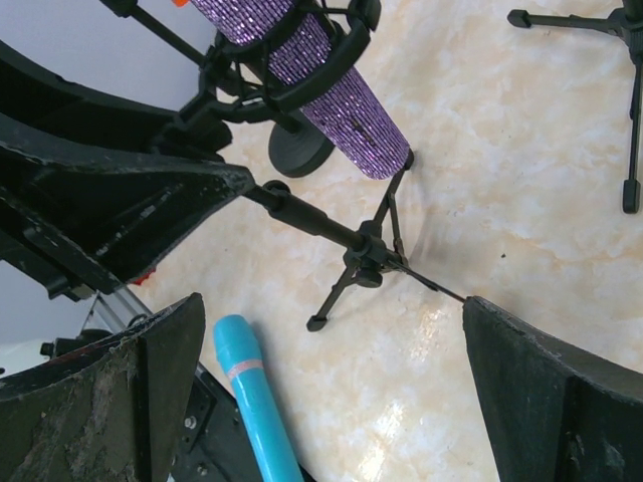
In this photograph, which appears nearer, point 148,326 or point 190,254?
point 148,326

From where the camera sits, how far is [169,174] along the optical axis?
0.195 m

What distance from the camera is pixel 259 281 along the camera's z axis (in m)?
0.512

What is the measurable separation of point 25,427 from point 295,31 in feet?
0.605

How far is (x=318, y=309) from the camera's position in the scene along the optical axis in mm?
438

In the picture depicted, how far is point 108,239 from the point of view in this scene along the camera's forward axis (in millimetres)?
196

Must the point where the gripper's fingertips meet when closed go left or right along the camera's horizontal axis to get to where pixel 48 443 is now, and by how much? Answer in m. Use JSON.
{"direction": "left", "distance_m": 0.048}

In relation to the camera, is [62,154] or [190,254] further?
[190,254]

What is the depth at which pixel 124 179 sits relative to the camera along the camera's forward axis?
18.4 centimetres

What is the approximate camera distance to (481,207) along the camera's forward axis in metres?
0.355

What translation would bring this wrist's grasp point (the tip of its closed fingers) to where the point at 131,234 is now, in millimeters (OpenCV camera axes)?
(-90, -24, 52)

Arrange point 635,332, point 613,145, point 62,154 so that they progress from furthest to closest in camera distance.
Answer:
1. point 613,145
2. point 635,332
3. point 62,154

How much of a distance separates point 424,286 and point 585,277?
124 mm

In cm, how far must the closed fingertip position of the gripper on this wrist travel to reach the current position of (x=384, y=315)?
24.7

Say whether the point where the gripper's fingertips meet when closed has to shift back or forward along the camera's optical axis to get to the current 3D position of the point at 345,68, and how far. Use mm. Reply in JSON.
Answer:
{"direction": "forward", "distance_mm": 62}

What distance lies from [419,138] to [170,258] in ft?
1.387

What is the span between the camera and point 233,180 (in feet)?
0.704

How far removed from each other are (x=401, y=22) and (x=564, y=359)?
1.590 feet

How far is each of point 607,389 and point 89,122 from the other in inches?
8.60

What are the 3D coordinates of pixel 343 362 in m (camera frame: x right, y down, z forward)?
(0.020, 0.112, 0.401)

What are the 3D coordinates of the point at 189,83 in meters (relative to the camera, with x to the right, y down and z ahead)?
(-0.233, -0.278, 0.781)

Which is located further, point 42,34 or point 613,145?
point 42,34

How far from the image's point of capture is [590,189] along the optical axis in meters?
0.302

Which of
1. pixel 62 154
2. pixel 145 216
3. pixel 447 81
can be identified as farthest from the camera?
pixel 447 81

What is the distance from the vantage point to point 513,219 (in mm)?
334

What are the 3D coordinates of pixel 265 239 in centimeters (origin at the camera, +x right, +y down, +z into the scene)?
(-6.6, -0.2, 52.8)

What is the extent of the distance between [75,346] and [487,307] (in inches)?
18.36
